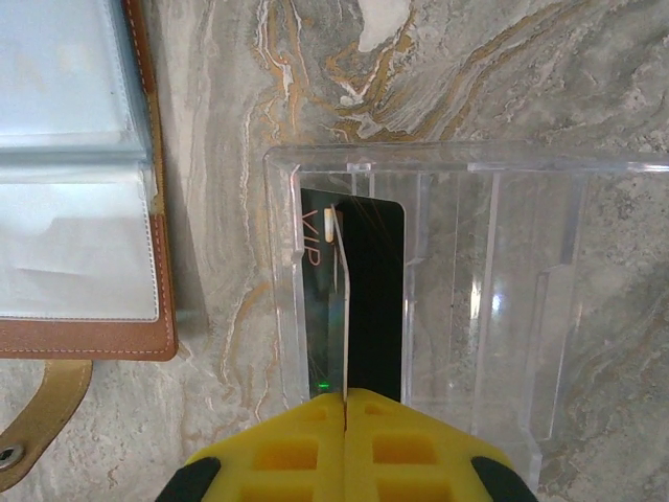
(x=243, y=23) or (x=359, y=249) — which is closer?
(x=359, y=249)

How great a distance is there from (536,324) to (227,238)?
0.127 m

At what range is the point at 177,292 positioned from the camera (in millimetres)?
168

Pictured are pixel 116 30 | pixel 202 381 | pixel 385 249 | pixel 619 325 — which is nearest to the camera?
pixel 385 249

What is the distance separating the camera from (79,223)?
148 mm

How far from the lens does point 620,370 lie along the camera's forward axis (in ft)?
0.539

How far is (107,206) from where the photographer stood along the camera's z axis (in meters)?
0.145

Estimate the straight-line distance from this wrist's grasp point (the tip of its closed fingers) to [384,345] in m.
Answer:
0.026

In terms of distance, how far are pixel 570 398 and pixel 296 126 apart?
0.515 ft

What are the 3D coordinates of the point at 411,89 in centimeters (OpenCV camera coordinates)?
(2.6, -5.5, 13.9)

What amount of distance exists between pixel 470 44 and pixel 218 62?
0.280ft

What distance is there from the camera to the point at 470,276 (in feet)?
0.514

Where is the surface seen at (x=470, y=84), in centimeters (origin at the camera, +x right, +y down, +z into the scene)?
(4.6, -5.7, 13.7)

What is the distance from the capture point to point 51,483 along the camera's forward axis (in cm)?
20.6

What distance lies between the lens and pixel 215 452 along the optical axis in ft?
0.210

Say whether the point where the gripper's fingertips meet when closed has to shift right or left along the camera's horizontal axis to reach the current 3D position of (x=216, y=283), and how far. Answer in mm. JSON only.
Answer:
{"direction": "left", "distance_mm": 49}

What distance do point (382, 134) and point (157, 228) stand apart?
89 mm

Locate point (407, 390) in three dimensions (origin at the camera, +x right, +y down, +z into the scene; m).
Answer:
(0.030, 0.059, 0.172)

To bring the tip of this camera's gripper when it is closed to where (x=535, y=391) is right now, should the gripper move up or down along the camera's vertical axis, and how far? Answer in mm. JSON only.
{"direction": "down", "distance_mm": 23}

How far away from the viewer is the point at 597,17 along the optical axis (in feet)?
0.422

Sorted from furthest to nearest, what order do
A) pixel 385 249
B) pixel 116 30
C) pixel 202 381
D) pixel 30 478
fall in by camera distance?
pixel 30 478, pixel 202 381, pixel 116 30, pixel 385 249

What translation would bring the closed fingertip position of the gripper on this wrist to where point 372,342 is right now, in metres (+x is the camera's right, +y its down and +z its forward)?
(0.009, -0.010, 0.021)

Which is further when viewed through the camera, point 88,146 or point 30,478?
point 30,478

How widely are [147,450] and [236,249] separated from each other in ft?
0.376

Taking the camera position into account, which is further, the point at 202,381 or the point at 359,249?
the point at 202,381

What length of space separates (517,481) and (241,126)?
0.436ft

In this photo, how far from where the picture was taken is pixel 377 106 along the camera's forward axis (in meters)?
0.141
